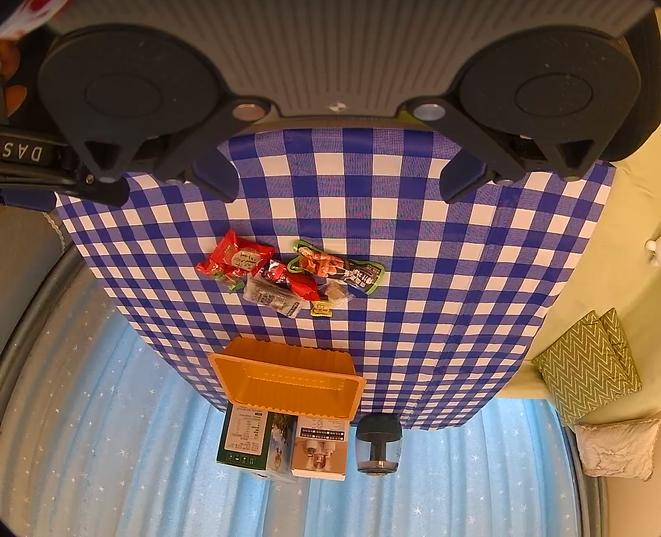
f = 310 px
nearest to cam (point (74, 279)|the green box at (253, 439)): The green box at (253, 439).
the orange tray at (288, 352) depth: 20.7 inches.
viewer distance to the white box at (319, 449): 26.7 inches.
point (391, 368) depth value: 22.9 inches.
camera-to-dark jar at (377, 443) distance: 29.2 inches.
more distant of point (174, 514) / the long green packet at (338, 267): Point (174, 514).
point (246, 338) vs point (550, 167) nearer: Point (550, 167).
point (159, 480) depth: 28.7 inches.
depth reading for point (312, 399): 25.0 inches.
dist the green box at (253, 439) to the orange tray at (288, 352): 11.2 inches.
